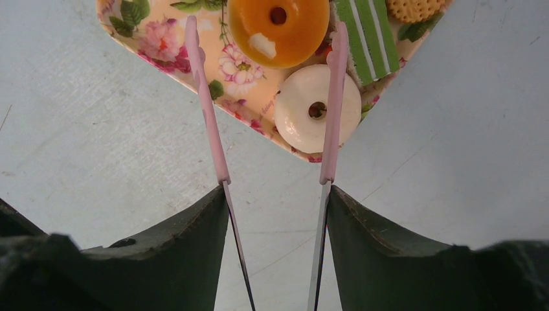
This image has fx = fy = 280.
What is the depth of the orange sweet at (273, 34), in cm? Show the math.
Real size ≈ 6.4 cm
Opposite edges: (232, 34), (325, 34)
Size in the image = 325 - 232 = 93 px
Distance = focal length · real size / size in the image = 280 · 6.4 / 93 = 19.3 cm
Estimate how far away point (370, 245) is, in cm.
7.3
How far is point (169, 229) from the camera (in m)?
0.087
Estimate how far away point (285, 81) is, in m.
0.210
